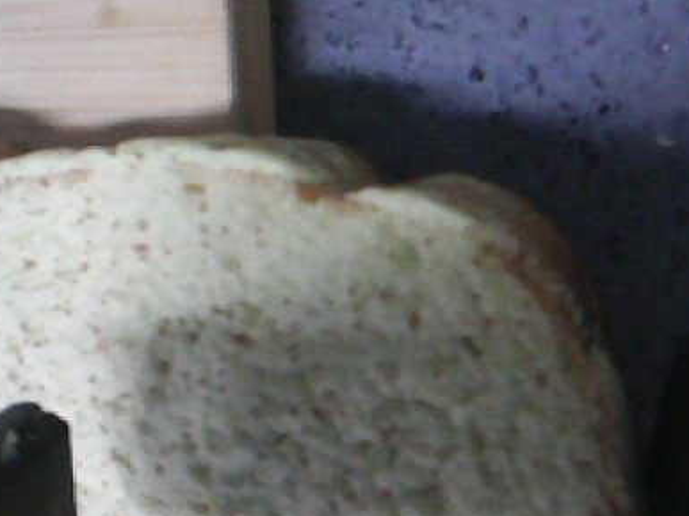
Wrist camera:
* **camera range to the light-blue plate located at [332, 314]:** no light-blue plate in this image
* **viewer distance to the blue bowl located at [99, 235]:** no blue bowl visible
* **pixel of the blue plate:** blue plate not found
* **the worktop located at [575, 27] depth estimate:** 5.5 inches
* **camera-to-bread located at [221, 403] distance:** 5.6 inches
